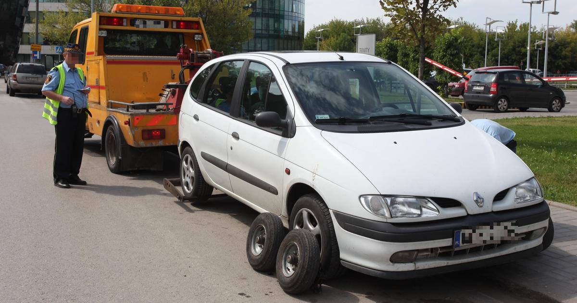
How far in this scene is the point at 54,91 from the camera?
8.12 metres

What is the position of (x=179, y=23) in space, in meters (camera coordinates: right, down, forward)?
(-2.05, -2.41, 11.13)

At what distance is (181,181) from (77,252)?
83.6 inches

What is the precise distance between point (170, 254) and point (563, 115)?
1803 cm

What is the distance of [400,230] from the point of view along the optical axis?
396cm

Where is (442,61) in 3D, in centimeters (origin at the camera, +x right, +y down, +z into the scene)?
(863, -502, 3322)

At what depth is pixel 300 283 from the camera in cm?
428

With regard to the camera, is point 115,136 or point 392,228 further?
point 115,136

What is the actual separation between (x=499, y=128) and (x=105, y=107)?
639 centimetres

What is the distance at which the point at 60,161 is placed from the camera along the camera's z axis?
326 inches

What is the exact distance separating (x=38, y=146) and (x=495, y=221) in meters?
10.3

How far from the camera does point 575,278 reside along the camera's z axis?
4660 millimetres

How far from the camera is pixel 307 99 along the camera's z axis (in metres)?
5.13

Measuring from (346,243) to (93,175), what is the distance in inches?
238

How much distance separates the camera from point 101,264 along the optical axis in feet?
16.7

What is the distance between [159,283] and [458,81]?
30764 millimetres

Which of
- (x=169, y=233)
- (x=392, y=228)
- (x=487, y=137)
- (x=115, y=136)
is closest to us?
(x=392, y=228)

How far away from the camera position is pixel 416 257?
13.3 ft

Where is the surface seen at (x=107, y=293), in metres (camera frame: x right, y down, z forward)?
(-1.35, 1.06, 4.44)

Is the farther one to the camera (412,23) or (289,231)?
(412,23)

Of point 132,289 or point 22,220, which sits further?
point 22,220

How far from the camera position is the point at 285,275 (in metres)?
4.46

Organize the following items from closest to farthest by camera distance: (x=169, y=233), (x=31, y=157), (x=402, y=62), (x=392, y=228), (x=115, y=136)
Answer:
(x=392, y=228) → (x=169, y=233) → (x=115, y=136) → (x=31, y=157) → (x=402, y=62)
